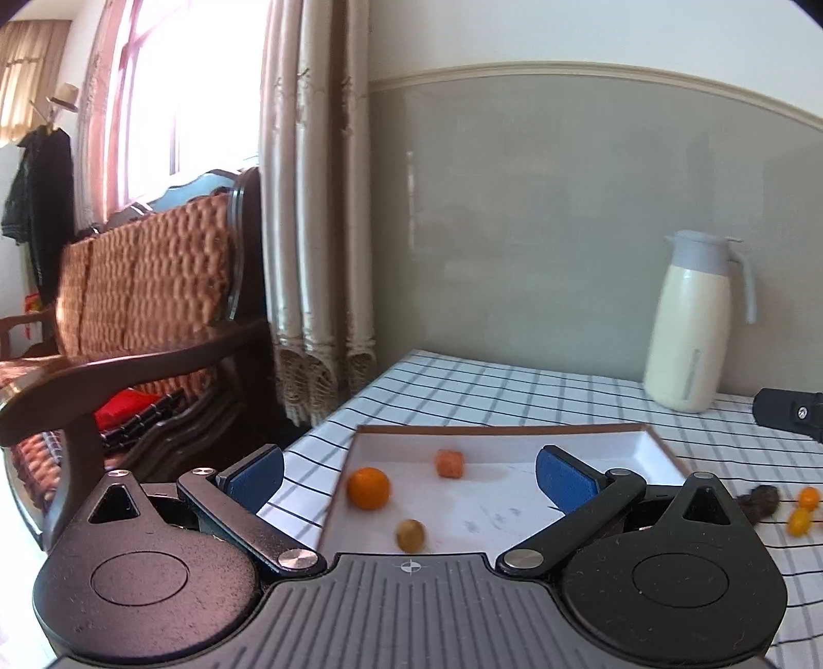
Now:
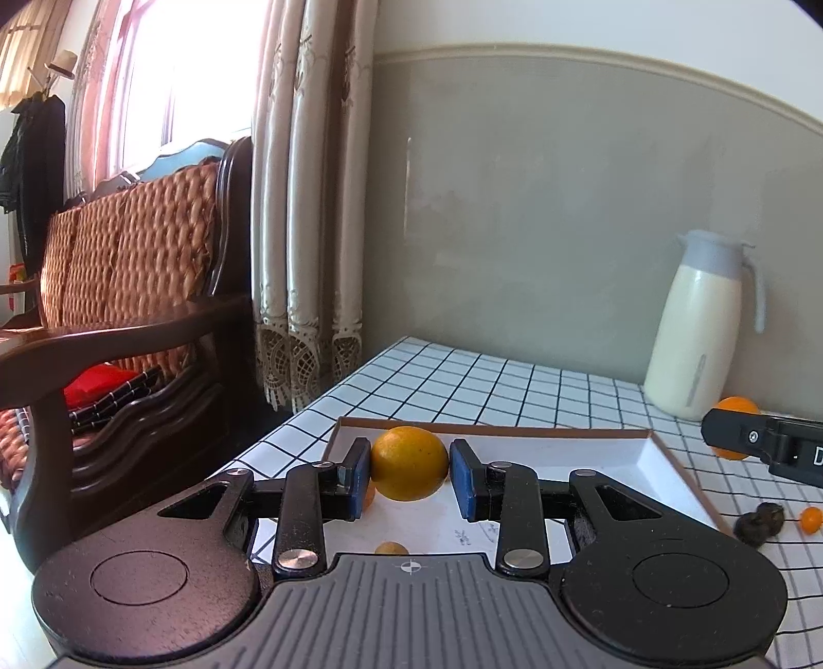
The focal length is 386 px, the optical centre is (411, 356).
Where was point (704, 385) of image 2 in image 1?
[700, 378]
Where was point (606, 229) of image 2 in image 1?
[598, 236]
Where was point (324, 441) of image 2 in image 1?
[344, 448]
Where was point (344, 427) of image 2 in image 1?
[363, 434]
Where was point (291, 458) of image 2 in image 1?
[315, 465]
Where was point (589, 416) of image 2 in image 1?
[590, 414]
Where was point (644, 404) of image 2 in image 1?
[643, 400]
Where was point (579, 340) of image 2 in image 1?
[580, 343]
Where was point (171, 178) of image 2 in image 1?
[183, 209]
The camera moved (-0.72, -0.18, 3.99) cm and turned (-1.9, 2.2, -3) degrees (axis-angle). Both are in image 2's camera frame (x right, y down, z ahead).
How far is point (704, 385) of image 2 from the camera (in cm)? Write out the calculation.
Match in image 1: (700, 378)
Lens distortion: too large to triangulate
Depth by eye ≈ 42.2 cm
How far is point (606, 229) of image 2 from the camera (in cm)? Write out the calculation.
Match in image 1: (598, 236)
Lens distortion: too large to triangulate
Depth by eye ≈ 52.9 cm
